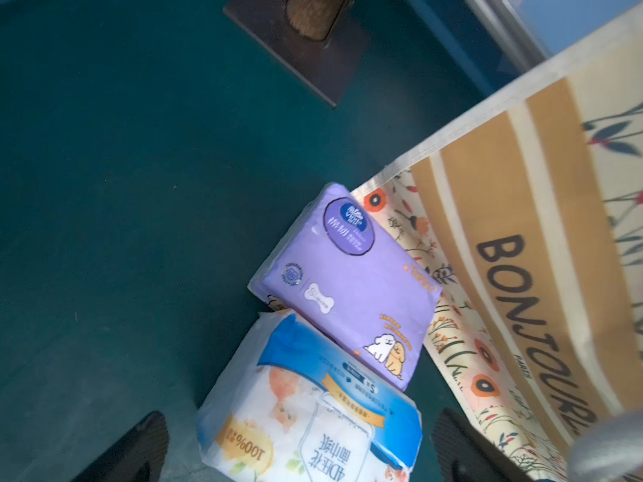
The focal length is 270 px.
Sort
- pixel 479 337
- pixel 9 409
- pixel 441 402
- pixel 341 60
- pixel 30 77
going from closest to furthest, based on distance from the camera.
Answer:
1. pixel 9 409
2. pixel 30 77
3. pixel 479 337
4. pixel 441 402
5. pixel 341 60

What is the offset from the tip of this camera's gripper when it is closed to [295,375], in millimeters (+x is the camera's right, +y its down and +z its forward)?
(-8, 18, 55)

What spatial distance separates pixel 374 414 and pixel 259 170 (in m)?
0.200

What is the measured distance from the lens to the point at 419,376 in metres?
0.277

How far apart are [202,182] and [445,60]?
0.411 m

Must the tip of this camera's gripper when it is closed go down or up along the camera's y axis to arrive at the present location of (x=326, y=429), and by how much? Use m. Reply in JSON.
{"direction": "down", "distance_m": 0.046}

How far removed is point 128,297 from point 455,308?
10.69 inches

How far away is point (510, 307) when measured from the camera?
19.4 centimetres

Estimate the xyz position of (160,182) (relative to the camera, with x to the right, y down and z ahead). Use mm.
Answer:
(-127, -43, 204)

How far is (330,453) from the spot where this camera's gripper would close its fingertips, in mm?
78

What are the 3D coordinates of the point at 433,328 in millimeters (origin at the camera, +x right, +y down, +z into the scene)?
(115, 85, 287)

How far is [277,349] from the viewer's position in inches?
5.90

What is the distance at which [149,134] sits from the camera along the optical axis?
20.9cm

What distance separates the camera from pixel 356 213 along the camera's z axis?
0.206 m

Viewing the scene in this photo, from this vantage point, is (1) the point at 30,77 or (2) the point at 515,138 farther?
(1) the point at 30,77

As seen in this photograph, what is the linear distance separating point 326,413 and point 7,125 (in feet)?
0.885

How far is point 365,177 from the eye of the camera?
0.987 feet

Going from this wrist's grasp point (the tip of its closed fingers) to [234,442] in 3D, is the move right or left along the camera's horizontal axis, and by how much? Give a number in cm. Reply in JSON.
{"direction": "left", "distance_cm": 3.7}

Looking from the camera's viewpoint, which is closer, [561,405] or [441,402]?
[561,405]

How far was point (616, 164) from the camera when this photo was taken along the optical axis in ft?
0.440

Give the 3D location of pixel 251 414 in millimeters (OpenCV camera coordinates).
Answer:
(-37, 84, 135)

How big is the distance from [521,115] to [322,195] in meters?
0.121

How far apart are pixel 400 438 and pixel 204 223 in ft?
0.652

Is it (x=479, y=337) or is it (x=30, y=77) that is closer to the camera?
(x=30, y=77)

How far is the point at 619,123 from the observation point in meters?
0.130

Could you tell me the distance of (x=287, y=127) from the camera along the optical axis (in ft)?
0.882

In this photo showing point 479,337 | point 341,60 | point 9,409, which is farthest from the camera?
point 341,60
